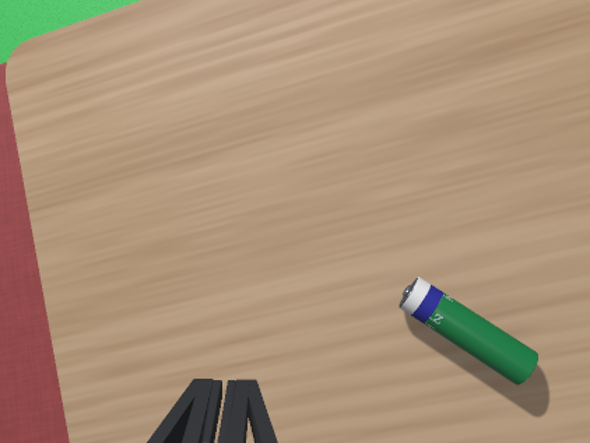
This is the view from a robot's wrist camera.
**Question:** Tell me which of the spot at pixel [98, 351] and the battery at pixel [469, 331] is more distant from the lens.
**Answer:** spot at pixel [98, 351]

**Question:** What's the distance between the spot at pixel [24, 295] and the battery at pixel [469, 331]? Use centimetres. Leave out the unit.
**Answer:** 19.5

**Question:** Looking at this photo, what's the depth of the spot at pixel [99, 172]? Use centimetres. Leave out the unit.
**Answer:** 22.8

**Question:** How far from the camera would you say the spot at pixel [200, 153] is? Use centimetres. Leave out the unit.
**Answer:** 22.2

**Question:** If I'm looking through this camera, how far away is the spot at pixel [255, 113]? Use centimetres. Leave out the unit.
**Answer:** 21.9

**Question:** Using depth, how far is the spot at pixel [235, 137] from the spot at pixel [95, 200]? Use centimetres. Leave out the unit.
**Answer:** 7.1

